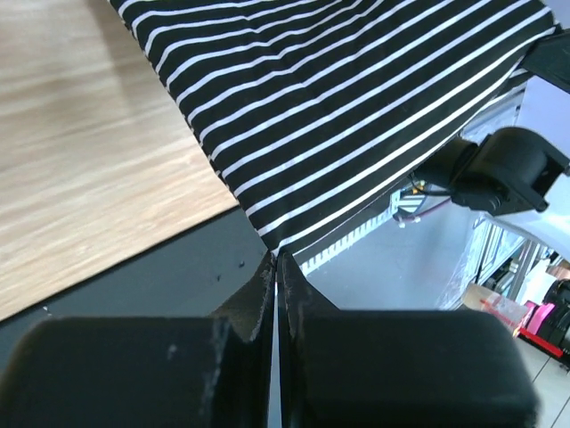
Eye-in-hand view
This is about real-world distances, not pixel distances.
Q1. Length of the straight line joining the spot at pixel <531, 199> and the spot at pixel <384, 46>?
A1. approximately 261 mm

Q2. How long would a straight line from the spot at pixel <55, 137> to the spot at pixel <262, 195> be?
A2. approximately 142 mm

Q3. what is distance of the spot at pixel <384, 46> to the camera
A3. approximately 172 mm

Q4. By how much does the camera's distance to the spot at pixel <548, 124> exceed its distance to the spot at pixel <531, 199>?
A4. approximately 262 mm

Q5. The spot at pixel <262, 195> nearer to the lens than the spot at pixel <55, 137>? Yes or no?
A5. yes

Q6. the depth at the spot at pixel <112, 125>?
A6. approximately 219 mm

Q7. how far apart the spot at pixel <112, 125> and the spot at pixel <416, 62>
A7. approximately 181 mm

